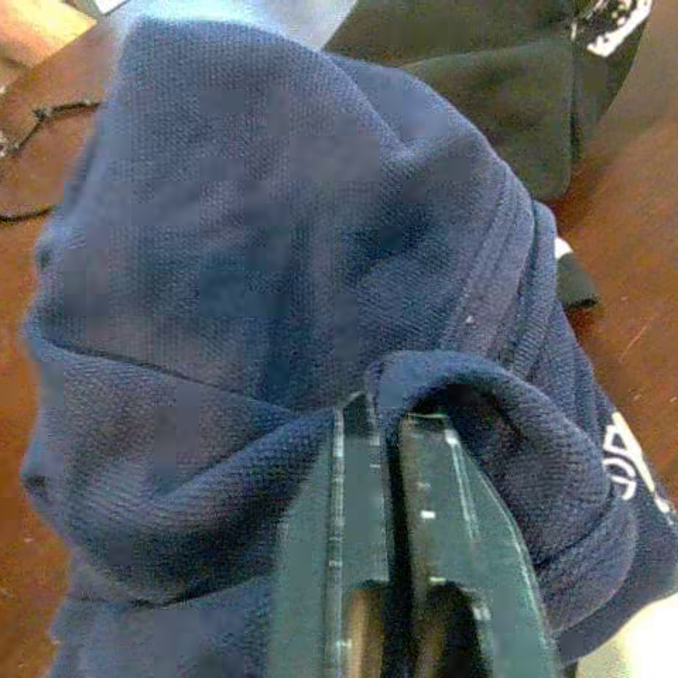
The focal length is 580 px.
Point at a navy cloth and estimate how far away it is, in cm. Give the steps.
Position in the image: (280, 240)
Opposite edges: (32, 354), (571, 332)
Size in the image = sqrt((571 - 32)**2 + (354 - 332)**2) = 539 px
True size ~ 10.8 cm
Distance = focal length * true size / size in the image = 580 * 10.8 / 539 = 11.6 cm
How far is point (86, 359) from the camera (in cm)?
10.7
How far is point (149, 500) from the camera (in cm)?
10.1
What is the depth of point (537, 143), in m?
0.261
